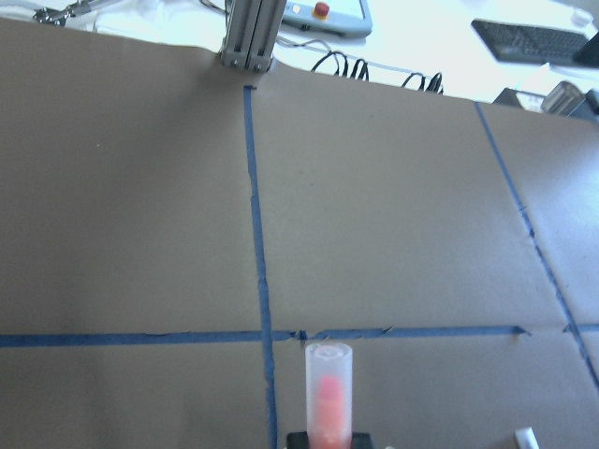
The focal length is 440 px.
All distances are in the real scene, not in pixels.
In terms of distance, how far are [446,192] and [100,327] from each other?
1.502 ft

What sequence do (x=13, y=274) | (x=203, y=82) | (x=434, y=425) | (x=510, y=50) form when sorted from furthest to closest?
(x=510, y=50) > (x=203, y=82) > (x=434, y=425) > (x=13, y=274)

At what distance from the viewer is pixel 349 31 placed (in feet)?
2.92

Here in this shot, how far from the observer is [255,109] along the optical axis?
57.2 cm

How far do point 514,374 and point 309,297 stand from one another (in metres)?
0.24

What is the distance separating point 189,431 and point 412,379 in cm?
21.8

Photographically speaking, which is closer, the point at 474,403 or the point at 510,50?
the point at 474,403

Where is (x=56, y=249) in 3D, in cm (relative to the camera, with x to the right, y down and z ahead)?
(-22.2, 2.0, 39.6)

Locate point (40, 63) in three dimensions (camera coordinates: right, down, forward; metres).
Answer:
(-0.302, -0.191, 0.505)

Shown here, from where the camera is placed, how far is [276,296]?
17.19 inches

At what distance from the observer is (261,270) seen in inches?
17.63

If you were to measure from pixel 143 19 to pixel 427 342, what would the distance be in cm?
68.6

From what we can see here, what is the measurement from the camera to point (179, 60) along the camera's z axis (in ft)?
1.89

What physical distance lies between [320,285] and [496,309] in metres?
0.22

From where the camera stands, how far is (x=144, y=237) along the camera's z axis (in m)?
0.43

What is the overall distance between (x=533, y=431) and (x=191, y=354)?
1.154ft

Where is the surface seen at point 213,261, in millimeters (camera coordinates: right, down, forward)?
(-86, 35, 437)

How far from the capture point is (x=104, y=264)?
0.40m

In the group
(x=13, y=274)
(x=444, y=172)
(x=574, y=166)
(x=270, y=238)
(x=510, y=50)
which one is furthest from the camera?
(x=510, y=50)

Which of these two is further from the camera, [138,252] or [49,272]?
[138,252]

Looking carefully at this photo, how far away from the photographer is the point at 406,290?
490mm

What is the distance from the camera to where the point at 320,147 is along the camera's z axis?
57.3 cm

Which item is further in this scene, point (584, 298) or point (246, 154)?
point (584, 298)
